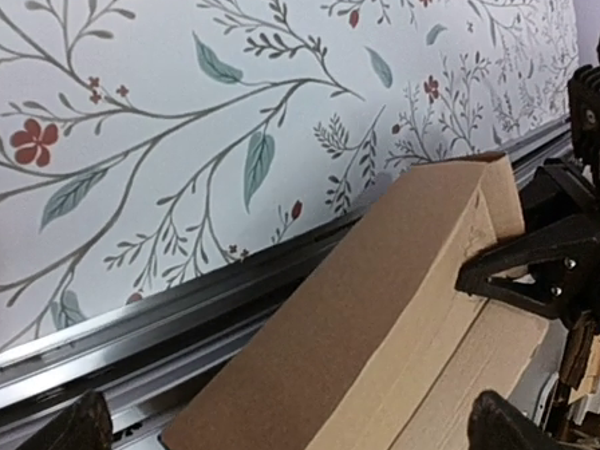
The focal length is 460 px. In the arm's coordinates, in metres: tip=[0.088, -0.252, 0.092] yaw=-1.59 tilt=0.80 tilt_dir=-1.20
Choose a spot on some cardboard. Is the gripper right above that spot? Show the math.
Cardboard: pixel (288, 431)
Spot straight below the gripper: (122, 301)
Error right in the picture ≈ 0.023 m
Error up in the picture ≈ -0.031 m
Picture right, in the arm's axes = (cos(yaw), sin(yaw)) = (cos(-1.59), sin(-1.59)) = (-0.019, -1.000)
Picture up, in the arm's axes = (-sin(yaw), cos(yaw)) = (1.000, -0.019)
Move = error right × picture right + error up × picture up = 0.023 × (-0.019, -1.000) + (-0.031) × (1.000, -0.019) = (-0.031, -0.022) m
Target = tip + move = (0.088, -0.252) + (-0.031, -0.022) = (0.057, -0.274) m
Distance to move = √((-0.031)² + (-0.022)²) = 0.038 m
Lined up (within 0.02 m)? 0.038 ≥ 0.02, so no
